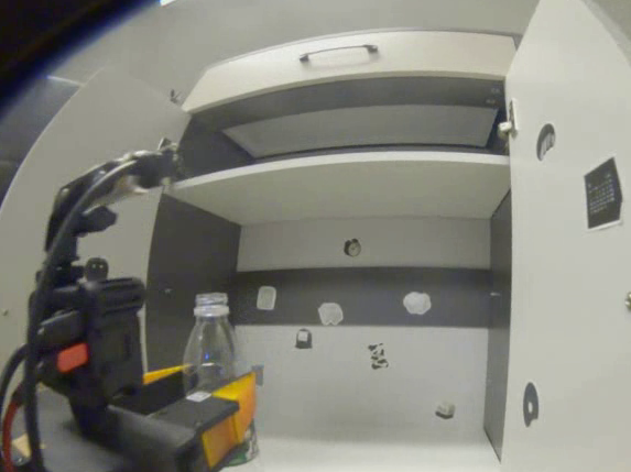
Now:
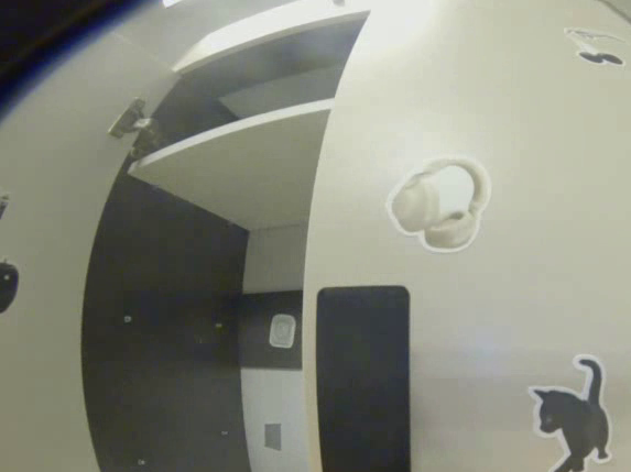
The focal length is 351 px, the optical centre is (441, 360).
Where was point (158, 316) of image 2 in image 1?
[185, 288]
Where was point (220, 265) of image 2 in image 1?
[223, 251]
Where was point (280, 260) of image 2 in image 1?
[265, 247]
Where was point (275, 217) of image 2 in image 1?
[263, 217]
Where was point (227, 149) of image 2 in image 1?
[235, 182]
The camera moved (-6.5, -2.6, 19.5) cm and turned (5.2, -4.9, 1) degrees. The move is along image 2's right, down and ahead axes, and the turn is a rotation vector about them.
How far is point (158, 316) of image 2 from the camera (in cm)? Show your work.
In image 1: (185, 288)
Lens distortion: too large to triangulate
Depth by eye: about 26.9 cm
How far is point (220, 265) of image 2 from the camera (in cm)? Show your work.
In image 1: (223, 251)
Lens distortion: too large to triangulate
Depth by eye: about 37.2 cm
